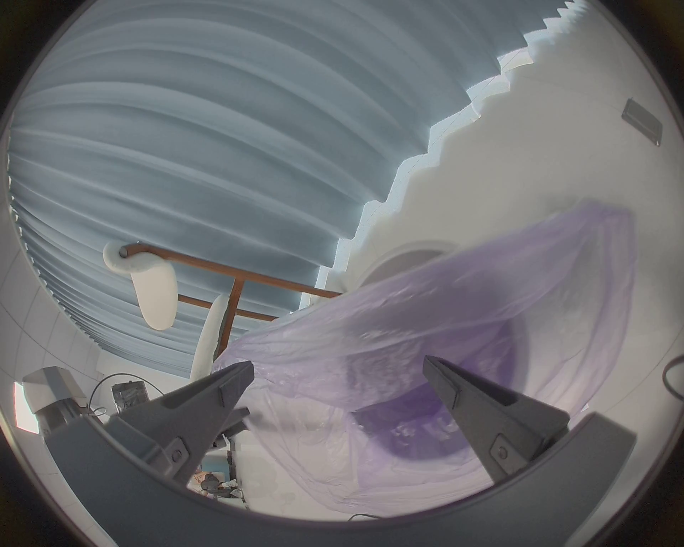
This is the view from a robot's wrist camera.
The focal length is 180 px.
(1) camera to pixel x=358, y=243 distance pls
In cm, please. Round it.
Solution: Depth: 72 cm.
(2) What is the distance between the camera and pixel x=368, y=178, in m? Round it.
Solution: Roughly 0.55 m.
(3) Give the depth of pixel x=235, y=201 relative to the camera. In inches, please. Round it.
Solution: Somewhere near 23 in.
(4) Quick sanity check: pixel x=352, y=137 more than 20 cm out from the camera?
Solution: yes
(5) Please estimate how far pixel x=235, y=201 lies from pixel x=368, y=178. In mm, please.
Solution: About 473 mm.
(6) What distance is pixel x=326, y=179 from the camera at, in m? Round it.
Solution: Looks like 0.60 m.
